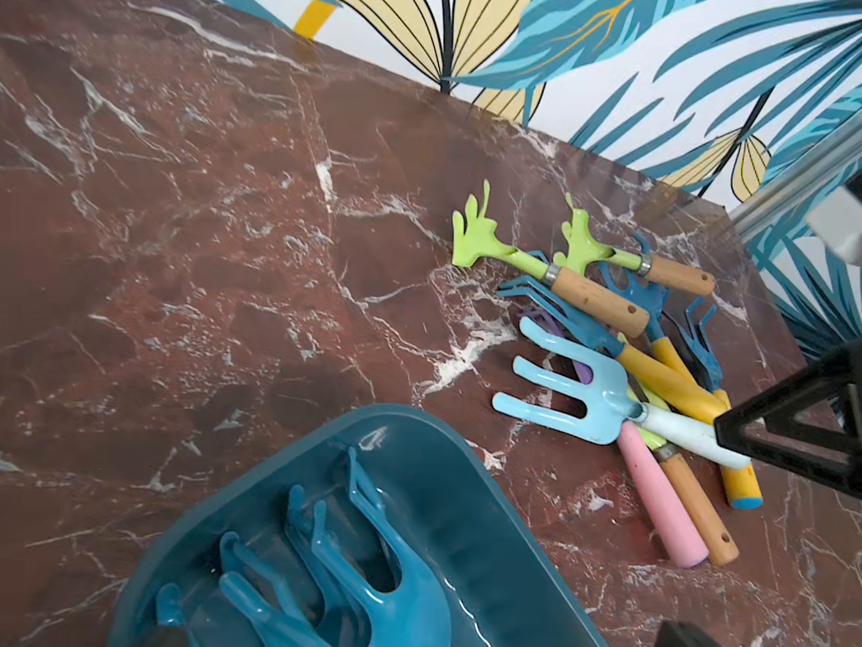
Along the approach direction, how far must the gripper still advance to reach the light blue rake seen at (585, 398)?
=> Still 255 mm.
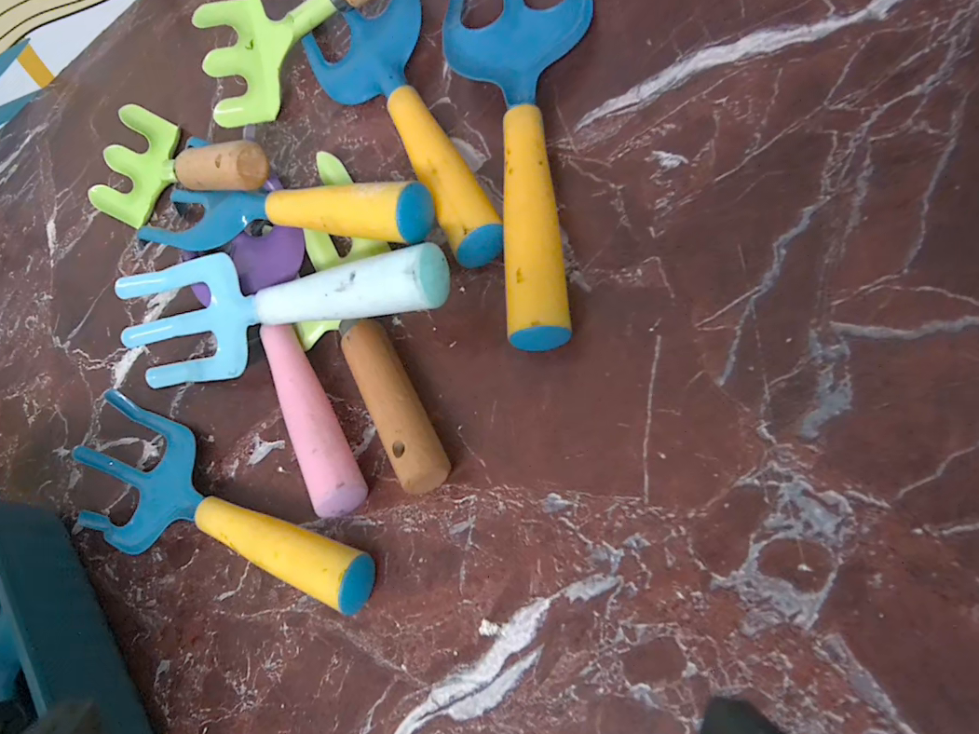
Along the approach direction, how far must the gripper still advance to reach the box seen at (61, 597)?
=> Still 196 mm.
